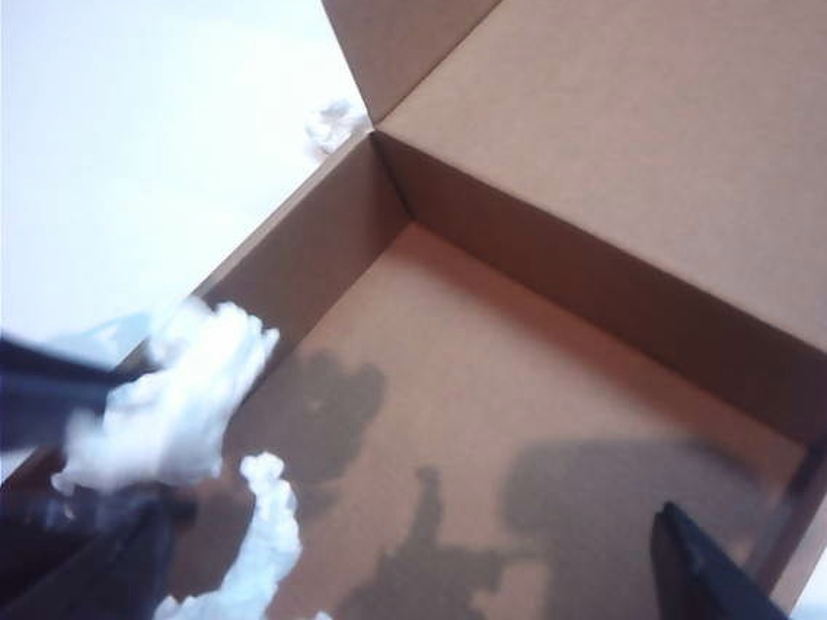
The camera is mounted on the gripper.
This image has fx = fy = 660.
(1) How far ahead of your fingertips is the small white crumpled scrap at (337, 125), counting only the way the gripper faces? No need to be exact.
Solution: Along the tool axis, the small white crumpled scrap at (337, 125) sits beyond the tool tip by 26 cm.
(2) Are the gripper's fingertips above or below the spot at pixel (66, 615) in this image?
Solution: In the image, the gripper's fingertips are above the spot at pixel (66, 615).
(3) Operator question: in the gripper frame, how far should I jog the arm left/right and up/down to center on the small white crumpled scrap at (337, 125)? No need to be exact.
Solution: In the tool frame, pointing the fingers straight at the small white crumpled scrap at (337, 125) calls for a shift of 7 cm left and 3 cm down.
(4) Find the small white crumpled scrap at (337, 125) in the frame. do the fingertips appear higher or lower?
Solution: The fingertips are lower in the frame.
